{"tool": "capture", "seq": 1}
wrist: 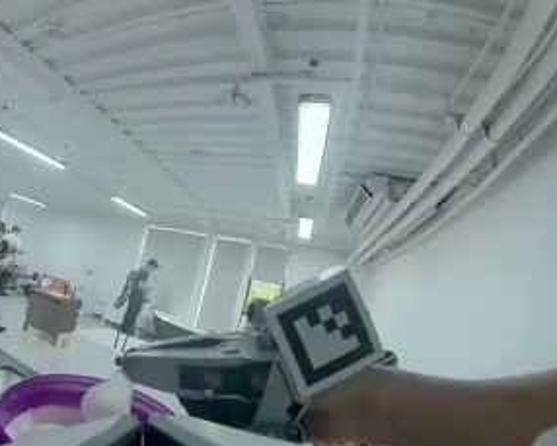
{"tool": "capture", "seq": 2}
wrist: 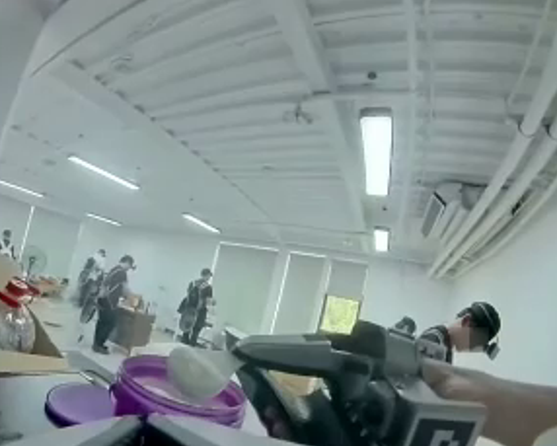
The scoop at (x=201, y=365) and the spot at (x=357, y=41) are 2.03 m apart.
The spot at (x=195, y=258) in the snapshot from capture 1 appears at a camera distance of 4.32 m.
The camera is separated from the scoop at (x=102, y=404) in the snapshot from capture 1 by 0.19 m.
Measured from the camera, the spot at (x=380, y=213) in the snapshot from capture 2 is 4.13 m away.
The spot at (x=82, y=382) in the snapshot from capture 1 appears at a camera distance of 0.22 m.
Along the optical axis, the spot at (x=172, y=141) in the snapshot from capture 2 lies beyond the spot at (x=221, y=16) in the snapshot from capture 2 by 1.46 m.
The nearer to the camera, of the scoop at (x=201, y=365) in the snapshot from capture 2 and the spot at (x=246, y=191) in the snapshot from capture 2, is the scoop at (x=201, y=365) in the snapshot from capture 2.
